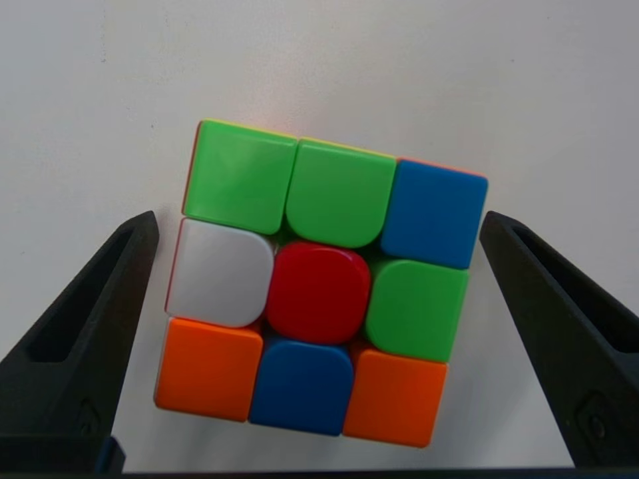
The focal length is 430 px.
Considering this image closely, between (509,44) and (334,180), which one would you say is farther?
(509,44)

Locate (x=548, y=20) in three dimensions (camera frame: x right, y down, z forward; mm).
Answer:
(72, -70, 141)

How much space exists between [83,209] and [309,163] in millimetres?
89

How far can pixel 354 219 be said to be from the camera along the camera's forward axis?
8.1cm

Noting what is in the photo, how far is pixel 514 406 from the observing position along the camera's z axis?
151 millimetres

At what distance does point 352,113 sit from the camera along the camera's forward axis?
137mm

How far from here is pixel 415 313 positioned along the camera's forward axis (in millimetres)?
83

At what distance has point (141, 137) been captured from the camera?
130 mm

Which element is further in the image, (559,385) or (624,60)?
(624,60)

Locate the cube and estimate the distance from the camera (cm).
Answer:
(319, 280), 8.1 cm

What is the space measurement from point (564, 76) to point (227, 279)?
130mm

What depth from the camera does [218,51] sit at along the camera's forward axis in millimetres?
131

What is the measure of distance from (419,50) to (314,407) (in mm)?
112

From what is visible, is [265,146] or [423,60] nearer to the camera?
[265,146]

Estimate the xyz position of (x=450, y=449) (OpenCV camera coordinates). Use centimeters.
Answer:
(4.5, 7.3, 15.0)

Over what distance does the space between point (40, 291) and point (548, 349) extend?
0.469 feet

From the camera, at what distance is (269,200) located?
0.080 meters

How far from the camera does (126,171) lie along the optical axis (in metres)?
0.131
